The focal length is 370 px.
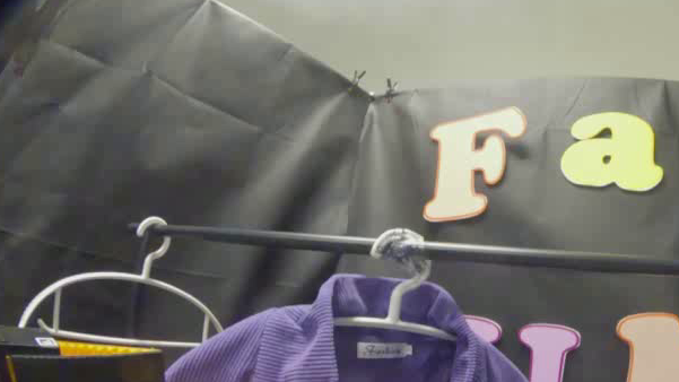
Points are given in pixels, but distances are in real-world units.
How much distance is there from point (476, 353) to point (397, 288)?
0.102 m

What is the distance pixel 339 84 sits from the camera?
118.0 centimetres

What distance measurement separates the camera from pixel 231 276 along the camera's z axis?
2.306ft

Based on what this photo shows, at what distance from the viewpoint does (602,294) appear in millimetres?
506

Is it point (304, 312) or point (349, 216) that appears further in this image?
point (349, 216)

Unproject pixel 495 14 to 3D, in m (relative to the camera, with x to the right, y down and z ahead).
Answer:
(0.420, -0.677, 0.977)

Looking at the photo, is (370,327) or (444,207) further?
(444,207)

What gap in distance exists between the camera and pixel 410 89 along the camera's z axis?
3.870ft

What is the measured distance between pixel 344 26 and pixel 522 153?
90.5 cm

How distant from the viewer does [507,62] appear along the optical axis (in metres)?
1.021

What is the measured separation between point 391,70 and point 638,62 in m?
0.842

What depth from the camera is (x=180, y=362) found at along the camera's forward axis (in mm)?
228

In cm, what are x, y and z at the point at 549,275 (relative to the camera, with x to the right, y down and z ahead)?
(40.1, 18.0, 59.3)

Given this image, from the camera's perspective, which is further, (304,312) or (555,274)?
(555,274)

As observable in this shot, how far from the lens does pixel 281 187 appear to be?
889mm

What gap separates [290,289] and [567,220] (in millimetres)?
625

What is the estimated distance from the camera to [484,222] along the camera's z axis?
2.458ft
